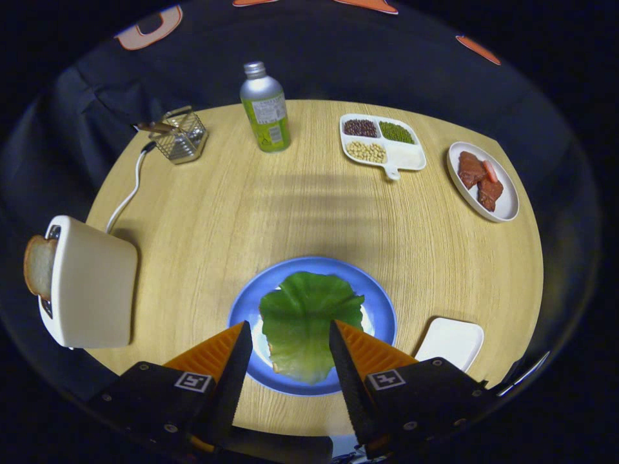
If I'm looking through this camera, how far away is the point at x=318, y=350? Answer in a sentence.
The z-distance from the camera to the point at x=318, y=350 is 21.2 centimetres.
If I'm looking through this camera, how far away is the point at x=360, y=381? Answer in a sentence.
The z-distance from the camera to the point at x=360, y=381 is 6.7 centimetres.
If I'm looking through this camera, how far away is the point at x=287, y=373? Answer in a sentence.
The z-distance from the camera to the point at x=287, y=373 is 20.5 centimetres.
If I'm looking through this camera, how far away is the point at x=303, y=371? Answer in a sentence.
The z-distance from the camera to the point at x=303, y=371 is 20.5 centimetres.
